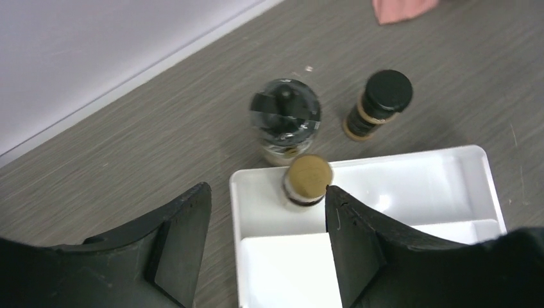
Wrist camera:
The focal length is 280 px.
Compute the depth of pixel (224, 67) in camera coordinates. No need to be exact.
36 cm
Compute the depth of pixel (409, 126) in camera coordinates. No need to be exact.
34 cm
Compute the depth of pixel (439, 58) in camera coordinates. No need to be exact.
35 cm
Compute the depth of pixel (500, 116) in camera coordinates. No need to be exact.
33 cm
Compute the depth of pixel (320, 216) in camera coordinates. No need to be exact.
32 cm
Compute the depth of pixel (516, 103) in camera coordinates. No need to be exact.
34 cm
